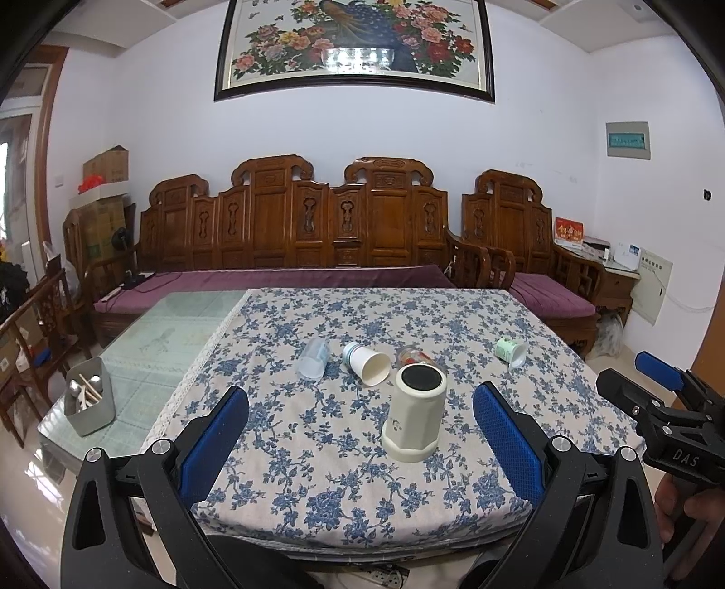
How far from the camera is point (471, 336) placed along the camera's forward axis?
0.701 meters

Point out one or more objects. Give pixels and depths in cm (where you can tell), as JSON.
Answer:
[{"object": "clear plastic cup", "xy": [314, 358]}, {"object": "blue-flowered tablecloth", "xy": [317, 435], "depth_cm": 41.3}, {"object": "glass tabletop", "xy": [181, 335]}, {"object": "cream cup", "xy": [415, 415], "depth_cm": 33.3}, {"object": "white paper cup", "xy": [368, 363], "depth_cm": 51.4}, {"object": "carved wooden sofa", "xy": [317, 240], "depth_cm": 157.8}]

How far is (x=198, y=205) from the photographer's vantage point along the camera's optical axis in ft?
4.945

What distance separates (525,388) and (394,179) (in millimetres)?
1381

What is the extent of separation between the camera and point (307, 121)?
4.539 feet

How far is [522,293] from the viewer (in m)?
1.208

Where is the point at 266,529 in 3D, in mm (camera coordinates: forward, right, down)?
(257, -123, 284)

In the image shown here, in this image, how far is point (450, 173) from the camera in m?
1.517

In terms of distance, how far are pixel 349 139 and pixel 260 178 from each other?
23.04 inches

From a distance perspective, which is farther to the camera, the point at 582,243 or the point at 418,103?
the point at 582,243

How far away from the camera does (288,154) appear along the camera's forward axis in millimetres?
1463

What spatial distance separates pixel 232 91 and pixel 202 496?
203.5 centimetres

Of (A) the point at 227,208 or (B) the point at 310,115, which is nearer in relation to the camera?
(B) the point at 310,115

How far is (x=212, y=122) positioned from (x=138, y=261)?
1133mm

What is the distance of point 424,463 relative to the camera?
1.201 ft

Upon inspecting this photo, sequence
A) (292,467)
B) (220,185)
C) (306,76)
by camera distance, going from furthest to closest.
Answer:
(220,185) > (306,76) > (292,467)

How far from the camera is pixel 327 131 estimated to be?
4.644ft

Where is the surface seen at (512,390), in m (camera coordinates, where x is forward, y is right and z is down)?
(0.502, 0.314, 0.172)
